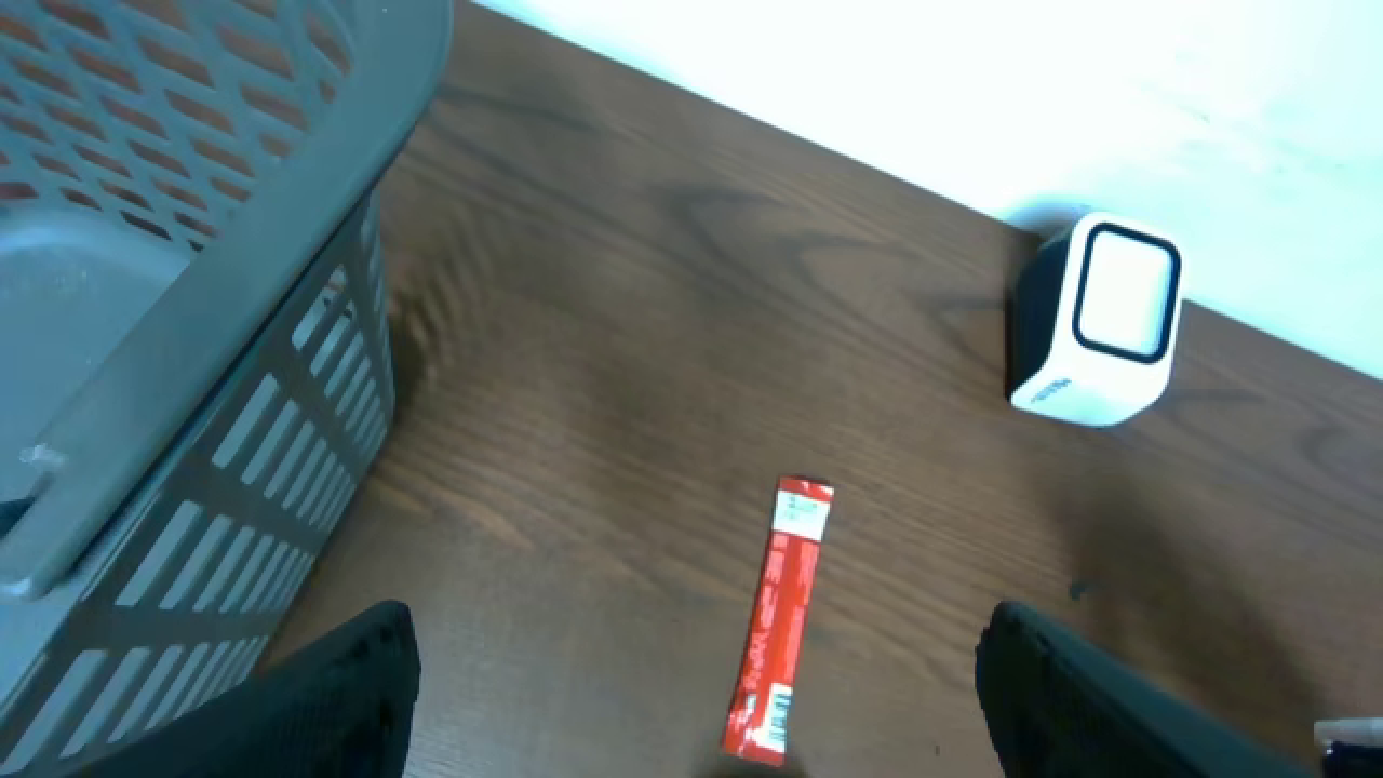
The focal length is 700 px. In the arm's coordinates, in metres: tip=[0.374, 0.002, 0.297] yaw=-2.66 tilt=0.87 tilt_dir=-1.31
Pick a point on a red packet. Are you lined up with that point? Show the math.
Red packet: pixel (757, 727)
Spot straight below the gripper: (548, 662)
Error right in the image ~ 0.114 m
Error up in the image ~ -0.032 m
Image right, in the arm's axes = (cos(yaw), sin(yaw)) = (cos(-2.66), sin(-2.66)) = (-0.886, -0.463)
Image up, in the arm's axes = (-sin(yaw), cos(yaw)) = (0.463, -0.886)
Move = error right * image right + error up * image up = 0.114 * (-0.886, -0.463) + (-0.032) * (0.463, -0.886) = (-0.116, -0.024) m
Target = tip + move = (0.374, 0.002) + (-0.116, -0.024) = (0.258, -0.022) m
Distance to move = sqrt((-0.116)**2 + (-0.024)**2) = 0.118 m
Lined up (within 0.02 m)? 0.118 >= 0.02, so no
